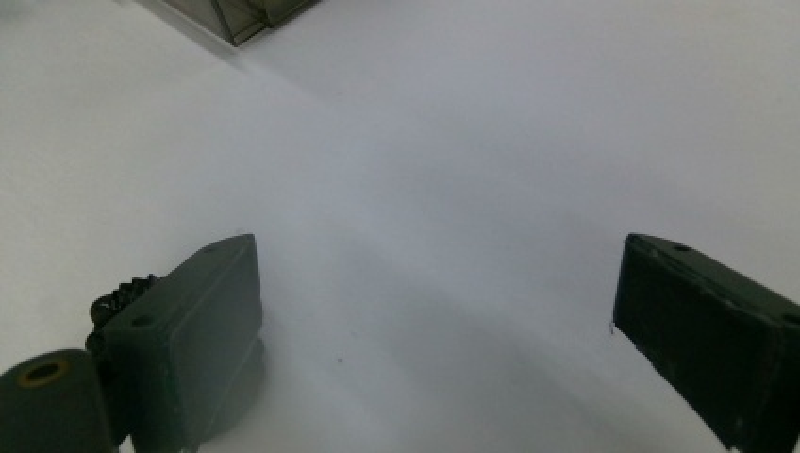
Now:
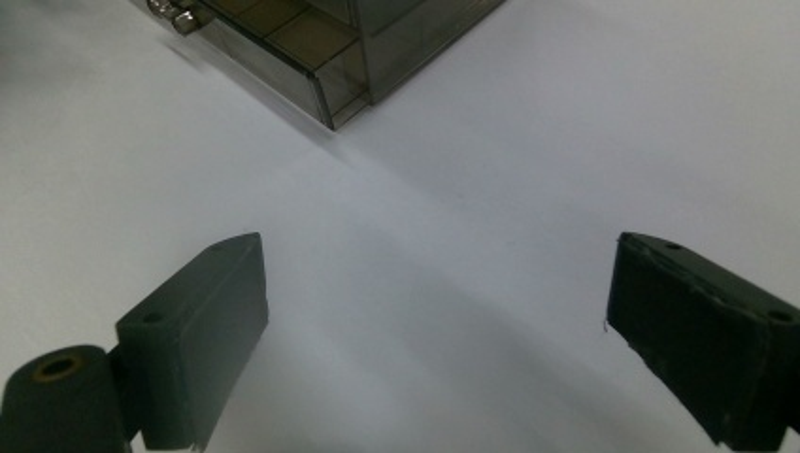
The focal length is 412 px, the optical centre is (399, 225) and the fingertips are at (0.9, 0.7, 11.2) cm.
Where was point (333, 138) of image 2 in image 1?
[236, 54]
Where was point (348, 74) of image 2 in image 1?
[250, 3]
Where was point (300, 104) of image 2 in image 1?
[205, 25]
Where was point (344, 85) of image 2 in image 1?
[246, 11]
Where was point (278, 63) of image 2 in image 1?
out of view
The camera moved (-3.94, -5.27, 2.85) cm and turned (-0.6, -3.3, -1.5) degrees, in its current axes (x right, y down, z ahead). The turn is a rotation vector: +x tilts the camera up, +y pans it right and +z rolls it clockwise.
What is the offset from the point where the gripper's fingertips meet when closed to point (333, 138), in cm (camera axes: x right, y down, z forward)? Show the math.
Same point in image 1: (236, 54)
Lens distortion: small
With the camera's turn undone = (236, 54) rotated by (0.6, 3.3, 1.5) degrees = (267, 49)
Shift in y = 49 - 138 = -89 px
Pixels from centre = 49 - 225 = -176 px
Depth = (focal length * move down - pixels from centre * move ahead) / shift = (412 * (-5.27) - (-176) * 2.85) / (-89) = (-2171.24 - (-501.6)) / (-89) = -1669.64 / (-89) = 18.8 cm
Right of the camera = (x - centre x) * depth / focal length = (333 - 399) * 18.8 / 412 = -3.0 cm
Down from the camera = (y - centre y) * depth / focal length = (138 - 225) * 18.8 / 412 = -4.0 cm
Offset = (right, down, depth) - fingertips = (-3.0, -4.0, 18.8) - (0.9, 0.7, 11.2) = (-3.9, -4.7, 7.6) cm
Between the fingers? no
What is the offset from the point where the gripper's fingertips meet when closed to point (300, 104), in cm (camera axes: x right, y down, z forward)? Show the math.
Same point in image 1: (205, 25)
Lens distortion: small
With the camera's turn undone = (205, 25) rotated by (0.6, 3.3, 1.5) degrees = (238, 20)
Shift in y = 20 - 104 = -84 px
Pixels from centre = 20 - 225 = -205 px
Depth = (focal length * move down - pixels from centre * move ahead) / shift = (412 * (-5.27) - (-205) * 2.85) / (-84) = (-2171.24 - (-584.25)) / (-84) = -1586.99 / (-84) = 18.9 cm
Right of the camera = (x - centre x) * depth / focal length = (300 - 399) * 18.9 / 412 = -4.5 cm
Down from the camera = (y - centre y) * depth / focal length = (104 - 225) * 18.9 / 412 = -5.6 cm
Offset = (right, down, depth) - fingertips = (-4.5, -5.6, 18.9) - (0.9, 0.7, 11.2) = (-5.4, -6.3, 7.7) cm
Between the fingers? no
